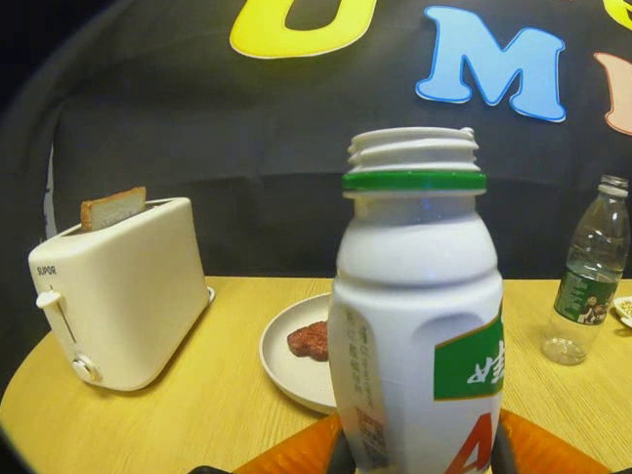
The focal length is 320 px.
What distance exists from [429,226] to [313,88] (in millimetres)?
559

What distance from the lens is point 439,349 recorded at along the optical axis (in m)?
0.067

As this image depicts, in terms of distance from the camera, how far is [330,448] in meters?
0.093

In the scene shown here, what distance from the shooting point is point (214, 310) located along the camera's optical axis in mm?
423

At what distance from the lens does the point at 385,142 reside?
79mm

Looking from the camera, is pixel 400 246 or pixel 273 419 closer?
pixel 400 246

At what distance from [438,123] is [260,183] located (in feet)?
1.147

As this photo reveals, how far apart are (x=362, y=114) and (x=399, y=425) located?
1.855 feet

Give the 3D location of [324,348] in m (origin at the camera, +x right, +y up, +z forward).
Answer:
(0.004, -0.123, 0.293)

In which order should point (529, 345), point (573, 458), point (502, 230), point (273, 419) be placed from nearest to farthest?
point (573, 458), point (273, 419), point (529, 345), point (502, 230)

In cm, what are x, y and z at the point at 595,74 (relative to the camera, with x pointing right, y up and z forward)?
(59.3, 51.2, 43.5)

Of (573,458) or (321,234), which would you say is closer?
(573,458)

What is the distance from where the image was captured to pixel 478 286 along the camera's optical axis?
6.9 cm

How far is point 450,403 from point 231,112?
0.622 m

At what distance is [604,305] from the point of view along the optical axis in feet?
0.653

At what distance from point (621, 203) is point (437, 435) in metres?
0.303

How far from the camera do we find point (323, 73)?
52.3 centimetres

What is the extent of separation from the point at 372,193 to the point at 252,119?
1.815 ft

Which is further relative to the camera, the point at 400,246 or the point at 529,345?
the point at 529,345

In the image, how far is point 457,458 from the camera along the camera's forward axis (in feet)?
0.229

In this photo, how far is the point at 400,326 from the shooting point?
6.9 centimetres

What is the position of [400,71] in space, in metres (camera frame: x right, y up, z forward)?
(0.122, 0.366, 0.509)

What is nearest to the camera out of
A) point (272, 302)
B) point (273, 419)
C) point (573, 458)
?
point (573, 458)
